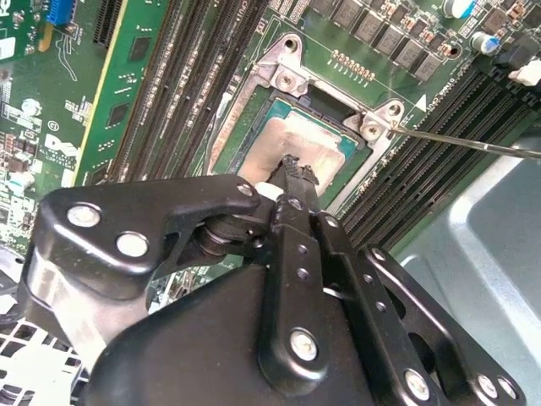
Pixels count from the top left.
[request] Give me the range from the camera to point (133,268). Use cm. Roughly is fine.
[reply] Its depth is about 6 centimetres.
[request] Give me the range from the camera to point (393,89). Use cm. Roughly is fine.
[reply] Its depth is about 15 centimetres.
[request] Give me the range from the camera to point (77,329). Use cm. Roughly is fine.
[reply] Its depth is about 6 centimetres.
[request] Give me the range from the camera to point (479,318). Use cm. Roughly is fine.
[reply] Its depth is about 14 centimetres.
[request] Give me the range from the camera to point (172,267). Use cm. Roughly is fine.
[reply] Its depth is about 10 centimetres.
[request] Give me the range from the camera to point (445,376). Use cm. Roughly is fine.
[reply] Its depth is about 9 centimetres.
